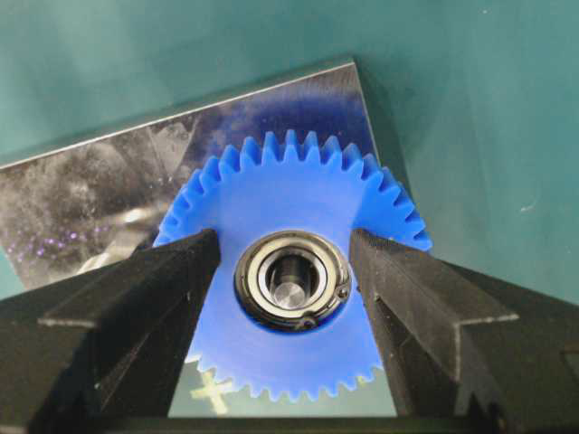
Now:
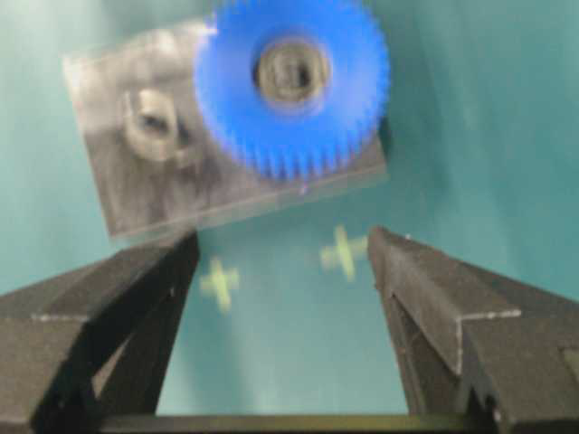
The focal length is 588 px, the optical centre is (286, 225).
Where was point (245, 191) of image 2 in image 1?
hidden
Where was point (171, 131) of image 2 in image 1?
hidden
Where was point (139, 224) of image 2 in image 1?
hidden
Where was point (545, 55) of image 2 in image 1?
out of view
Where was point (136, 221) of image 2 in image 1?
hidden
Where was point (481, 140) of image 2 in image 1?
[537, 247]
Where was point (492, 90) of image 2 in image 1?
[561, 187]
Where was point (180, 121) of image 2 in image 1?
hidden
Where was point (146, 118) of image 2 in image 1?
hidden
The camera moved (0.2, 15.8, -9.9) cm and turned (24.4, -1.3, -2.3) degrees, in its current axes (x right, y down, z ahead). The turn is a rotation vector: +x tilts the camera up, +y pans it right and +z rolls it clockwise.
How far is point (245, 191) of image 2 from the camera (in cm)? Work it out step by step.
Same point in image 1: hidden, so can't triangulate
Depth ≈ 29.9 cm
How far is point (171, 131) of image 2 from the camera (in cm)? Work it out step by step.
Same point in image 1: hidden, so can't triangulate
Depth ≈ 28.6 cm
